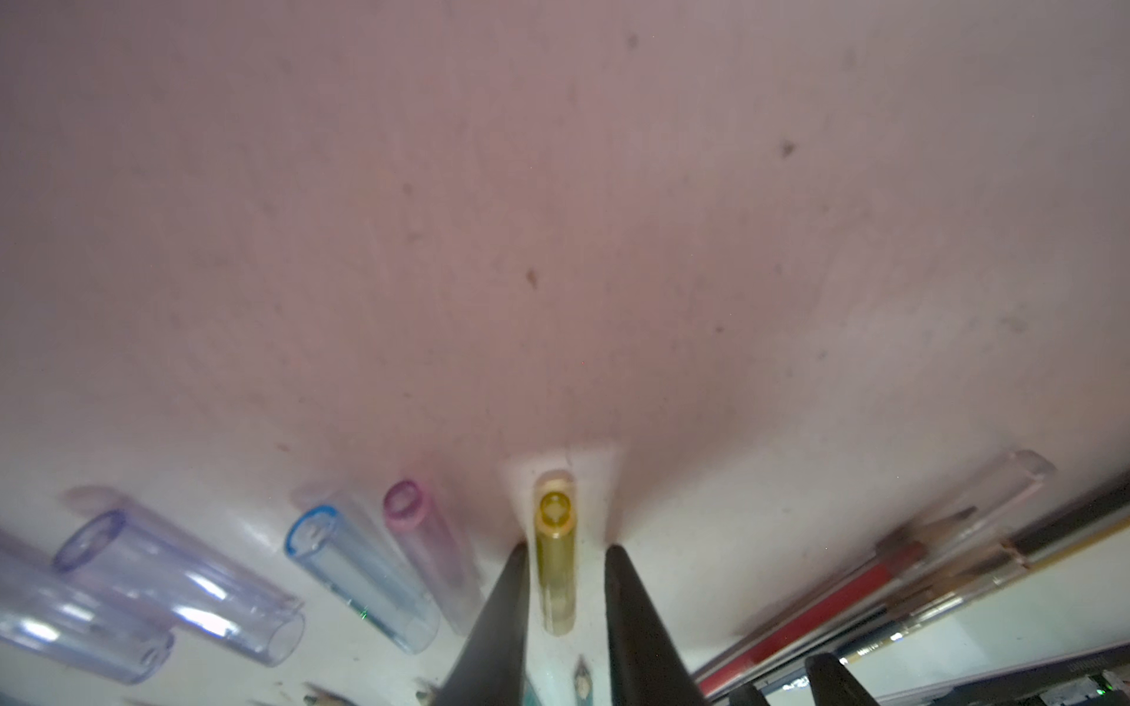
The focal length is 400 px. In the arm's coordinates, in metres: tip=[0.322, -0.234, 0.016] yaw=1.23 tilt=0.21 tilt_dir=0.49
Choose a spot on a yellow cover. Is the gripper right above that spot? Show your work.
Yellow cover: pixel (555, 593)
Where the gripper would land: (567, 570)
Error right in the picture: about -0.003 m
Error up in the picture: about -0.004 m
Picture right, in the arm's axes = (cos(yaw), sin(yaw)) = (cos(1.23), sin(1.23)) = (0.334, 0.942)
Picture up, in the arm's axes = (-sin(yaw), cos(yaw)) = (-0.942, 0.334)
Move = error right * picture right + error up * picture up = -0.003 * (0.334, 0.942) + (-0.004) * (-0.942, 0.334) = (0.003, -0.004) m
New position = tip + move = (0.322, -0.234) + (0.003, -0.004) = (0.325, -0.238) m
Distance to move = sqrt(0.003^2 + (-0.004)^2) = 0.005 m
Lined up (within 0.02 m)? 0.005 < 0.02, so yes
